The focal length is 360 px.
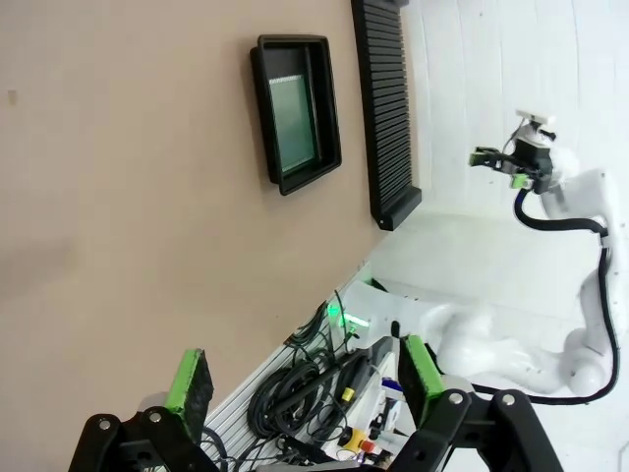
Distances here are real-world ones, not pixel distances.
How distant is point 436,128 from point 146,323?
1701mm

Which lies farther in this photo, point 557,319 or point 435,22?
point 557,319

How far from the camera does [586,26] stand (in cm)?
102.3

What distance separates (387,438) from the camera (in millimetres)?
1195

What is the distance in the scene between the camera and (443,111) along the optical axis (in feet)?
5.32

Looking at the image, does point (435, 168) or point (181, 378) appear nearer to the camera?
point (181, 378)

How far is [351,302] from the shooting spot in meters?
0.92

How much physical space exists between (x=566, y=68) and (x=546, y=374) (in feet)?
4.49

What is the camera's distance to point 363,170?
0.63 metres

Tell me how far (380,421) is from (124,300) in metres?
1.10

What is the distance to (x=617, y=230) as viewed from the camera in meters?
0.47

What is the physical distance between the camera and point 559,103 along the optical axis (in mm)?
1262

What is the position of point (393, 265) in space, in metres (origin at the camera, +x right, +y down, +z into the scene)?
(0.481, 0.160, 2.123)

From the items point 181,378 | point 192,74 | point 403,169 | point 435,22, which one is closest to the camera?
point 181,378

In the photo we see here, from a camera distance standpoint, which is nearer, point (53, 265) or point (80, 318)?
point (53, 265)

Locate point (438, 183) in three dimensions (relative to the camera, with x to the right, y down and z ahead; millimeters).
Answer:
(659, -298, 1791)

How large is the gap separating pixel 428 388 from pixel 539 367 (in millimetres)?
697

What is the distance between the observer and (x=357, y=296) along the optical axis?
0.93 metres

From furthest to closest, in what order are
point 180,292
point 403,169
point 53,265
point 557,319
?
point 557,319, point 403,169, point 180,292, point 53,265

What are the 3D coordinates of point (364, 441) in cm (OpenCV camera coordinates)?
(15.8, 64.0, 99.9)

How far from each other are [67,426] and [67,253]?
6.58 inches

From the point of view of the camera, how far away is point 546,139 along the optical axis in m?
0.56

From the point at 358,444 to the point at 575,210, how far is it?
0.89 metres
